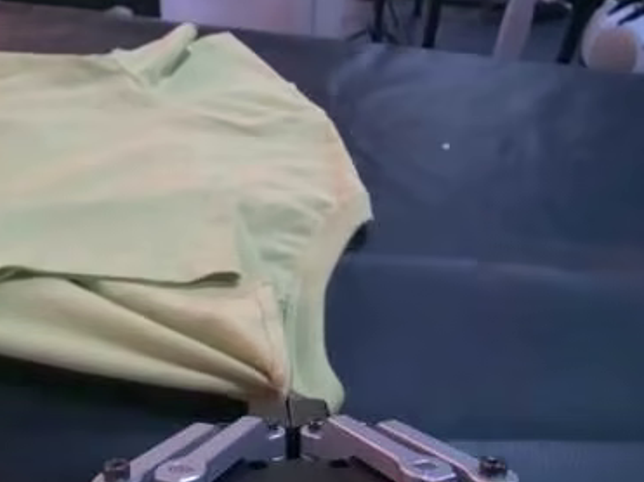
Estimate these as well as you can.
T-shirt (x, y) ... [49, 205]
